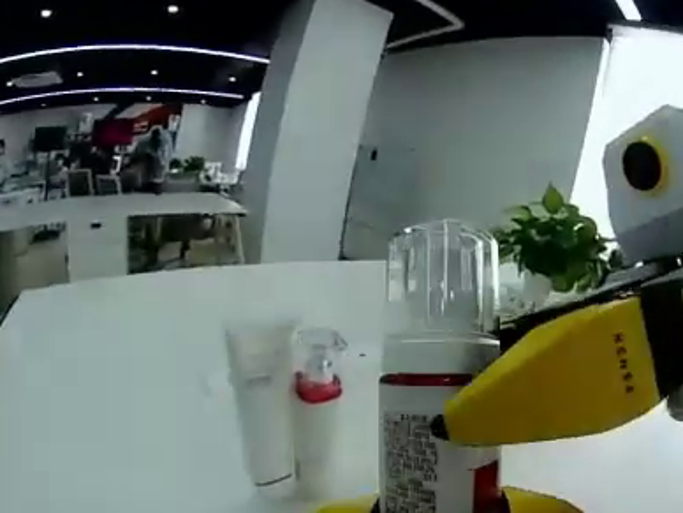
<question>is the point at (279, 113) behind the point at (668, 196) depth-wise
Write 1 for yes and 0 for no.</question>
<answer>1</answer>
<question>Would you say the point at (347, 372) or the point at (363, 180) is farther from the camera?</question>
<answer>The point at (363, 180).</answer>
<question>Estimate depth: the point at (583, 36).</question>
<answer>193.2 cm.</answer>
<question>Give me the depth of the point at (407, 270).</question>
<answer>9.7 cm.</answer>
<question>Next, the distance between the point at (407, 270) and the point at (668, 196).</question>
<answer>12.5 cm.</answer>
